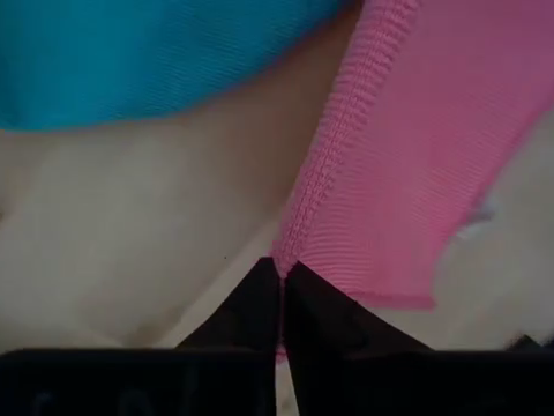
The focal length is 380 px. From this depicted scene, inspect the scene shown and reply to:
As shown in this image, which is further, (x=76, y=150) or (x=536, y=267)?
(x=536, y=267)

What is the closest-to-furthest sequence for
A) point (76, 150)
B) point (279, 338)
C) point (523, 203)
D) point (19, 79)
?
point (279, 338)
point (19, 79)
point (76, 150)
point (523, 203)

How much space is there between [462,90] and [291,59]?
74mm

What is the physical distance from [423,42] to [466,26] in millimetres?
19

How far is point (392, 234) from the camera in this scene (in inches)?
7.05

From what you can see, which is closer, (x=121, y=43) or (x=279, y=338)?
(x=279, y=338)

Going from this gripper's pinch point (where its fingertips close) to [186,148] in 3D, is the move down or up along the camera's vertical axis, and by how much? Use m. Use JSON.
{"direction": "up", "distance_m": 0.044}

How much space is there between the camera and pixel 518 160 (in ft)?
0.609

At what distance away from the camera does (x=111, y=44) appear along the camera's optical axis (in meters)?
0.118

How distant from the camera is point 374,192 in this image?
0.166m

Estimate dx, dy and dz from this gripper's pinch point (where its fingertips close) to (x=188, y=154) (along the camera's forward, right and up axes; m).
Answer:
(0.042, -0.038, 0.042)

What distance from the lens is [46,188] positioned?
145 mm

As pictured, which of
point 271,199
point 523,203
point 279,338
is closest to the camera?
point 279,338

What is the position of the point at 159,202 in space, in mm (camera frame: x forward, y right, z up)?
(157, -51, 2)

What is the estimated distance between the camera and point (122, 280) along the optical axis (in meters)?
0.169

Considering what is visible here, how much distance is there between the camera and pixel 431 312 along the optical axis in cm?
21.6

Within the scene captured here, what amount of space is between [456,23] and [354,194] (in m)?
0.076

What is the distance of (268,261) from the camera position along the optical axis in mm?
99

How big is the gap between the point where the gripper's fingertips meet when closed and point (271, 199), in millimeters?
63

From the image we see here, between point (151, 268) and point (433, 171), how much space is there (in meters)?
0.137

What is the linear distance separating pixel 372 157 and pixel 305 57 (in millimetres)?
49

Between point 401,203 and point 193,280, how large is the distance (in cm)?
10.3

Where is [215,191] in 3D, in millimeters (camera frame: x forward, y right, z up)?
(161, -27, 7)

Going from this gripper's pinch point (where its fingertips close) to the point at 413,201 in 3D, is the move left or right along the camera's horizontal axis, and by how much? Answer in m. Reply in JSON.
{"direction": "right", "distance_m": 0.061}

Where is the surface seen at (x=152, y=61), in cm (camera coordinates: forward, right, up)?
(12.4, -4.2, 5.0)

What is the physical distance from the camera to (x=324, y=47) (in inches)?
5.75

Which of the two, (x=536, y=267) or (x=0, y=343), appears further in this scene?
(x=536, y=267)
